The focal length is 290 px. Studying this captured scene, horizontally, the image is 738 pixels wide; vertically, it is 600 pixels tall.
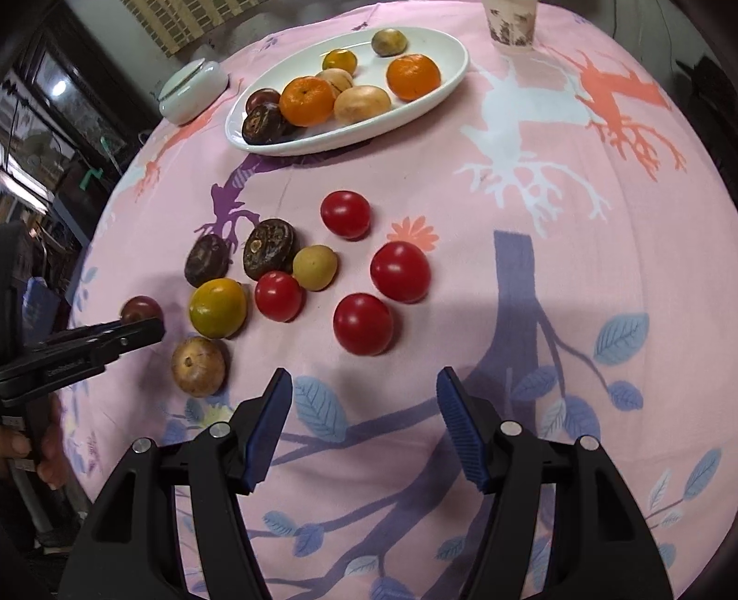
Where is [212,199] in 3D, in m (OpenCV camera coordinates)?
(-0.156, -0.100, 0.242)

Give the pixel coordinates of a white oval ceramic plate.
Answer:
(443, 71)

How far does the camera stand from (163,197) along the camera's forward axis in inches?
11.10

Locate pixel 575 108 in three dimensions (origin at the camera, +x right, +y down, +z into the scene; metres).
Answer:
(0.182, -0.168, 0.158)

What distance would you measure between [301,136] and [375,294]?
167mm

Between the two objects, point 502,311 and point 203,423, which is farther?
point 203,423

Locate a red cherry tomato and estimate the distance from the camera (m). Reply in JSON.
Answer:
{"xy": [363, 323], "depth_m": 0.134}

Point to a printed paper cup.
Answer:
[511, 20]

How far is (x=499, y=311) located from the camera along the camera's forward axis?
0.465 ft

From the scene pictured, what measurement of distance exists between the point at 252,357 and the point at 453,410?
13.3 centimetres

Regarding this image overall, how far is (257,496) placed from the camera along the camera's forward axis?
141 millimetres

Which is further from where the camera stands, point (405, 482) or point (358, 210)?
point (358, 210)

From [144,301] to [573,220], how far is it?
12.00 inches

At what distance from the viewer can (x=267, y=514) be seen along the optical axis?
0.135m

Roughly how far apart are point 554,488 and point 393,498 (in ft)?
0.287

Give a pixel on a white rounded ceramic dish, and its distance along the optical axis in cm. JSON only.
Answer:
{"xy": [193, 91], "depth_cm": 31.2}

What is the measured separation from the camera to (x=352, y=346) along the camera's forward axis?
0.139 meters

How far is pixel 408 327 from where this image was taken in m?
0.153

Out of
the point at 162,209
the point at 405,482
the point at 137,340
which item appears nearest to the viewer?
the point at 405,482

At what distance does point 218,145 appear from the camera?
27.9 cm

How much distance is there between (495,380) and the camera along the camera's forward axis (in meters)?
0.131
